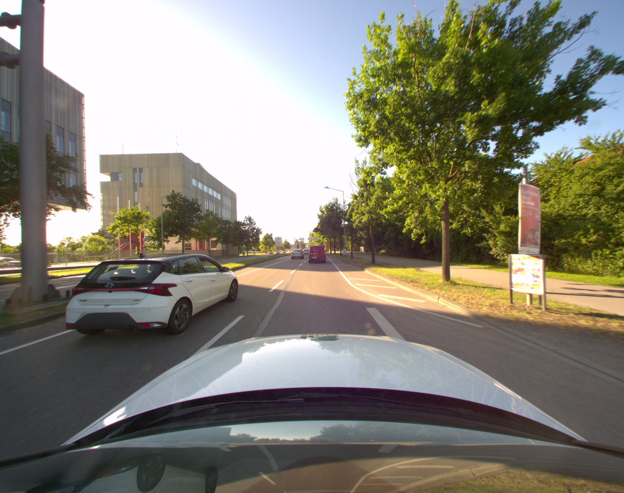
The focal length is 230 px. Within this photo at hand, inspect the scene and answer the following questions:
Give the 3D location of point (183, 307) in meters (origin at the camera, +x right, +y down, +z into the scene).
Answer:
(-2.49, 1.15, 4.39)

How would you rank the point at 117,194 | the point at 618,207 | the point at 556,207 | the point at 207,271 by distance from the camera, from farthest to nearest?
the point at 117,194 → the point at 556,207 → the point at 618,207 → the point at 207,271

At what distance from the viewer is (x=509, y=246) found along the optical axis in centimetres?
1473

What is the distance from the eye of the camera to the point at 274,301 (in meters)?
6.69

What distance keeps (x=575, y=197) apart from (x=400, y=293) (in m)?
11.2

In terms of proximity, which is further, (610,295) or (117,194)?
(117,194)

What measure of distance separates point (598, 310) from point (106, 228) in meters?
36.1

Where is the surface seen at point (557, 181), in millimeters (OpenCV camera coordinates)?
(15053, -3894, 14550)

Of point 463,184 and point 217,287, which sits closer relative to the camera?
point 217,287

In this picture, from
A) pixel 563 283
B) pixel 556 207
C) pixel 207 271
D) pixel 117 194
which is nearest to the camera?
pixel 207 271

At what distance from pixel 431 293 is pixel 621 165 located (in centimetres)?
1323

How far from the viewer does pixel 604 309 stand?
208 inches

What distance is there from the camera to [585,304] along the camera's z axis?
5760 mm

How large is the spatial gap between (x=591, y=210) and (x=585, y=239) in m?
3.70

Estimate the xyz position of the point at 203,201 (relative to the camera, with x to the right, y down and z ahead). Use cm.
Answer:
(-2973, -1136, 6128)

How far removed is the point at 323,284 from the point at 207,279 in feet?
17.5

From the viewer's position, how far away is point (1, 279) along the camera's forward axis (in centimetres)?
1697

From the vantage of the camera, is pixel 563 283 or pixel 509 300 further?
pixel 563 283

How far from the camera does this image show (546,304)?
5677mm

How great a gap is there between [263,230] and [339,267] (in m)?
65.5

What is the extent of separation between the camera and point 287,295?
300 inches

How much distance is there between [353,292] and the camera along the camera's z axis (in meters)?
7.94

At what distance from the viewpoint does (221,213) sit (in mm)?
73425
